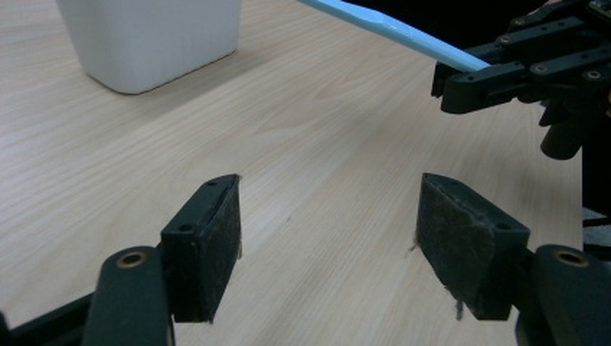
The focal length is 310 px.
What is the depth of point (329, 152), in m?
0.260
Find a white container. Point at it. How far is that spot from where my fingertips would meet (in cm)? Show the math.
Where the fingertips would meet: at (332, 193), depth ≈ 11.4 cm
White container: at (143, 39), depth ≈ 22.7 cm
Forward = object depth - fingertip depth = 22.7 - 11.4 = 11.3 cm
Right of the fingertips ≈ -12.8 cm
Down from the fingertips ≈ -10.5 cm
Distance = √(forward² + right² + down²) = √(11.3² + (-12.8)² + (-10.5)²) = 20.0 cm
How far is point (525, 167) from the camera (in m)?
0.306
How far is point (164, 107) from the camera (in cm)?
25.4
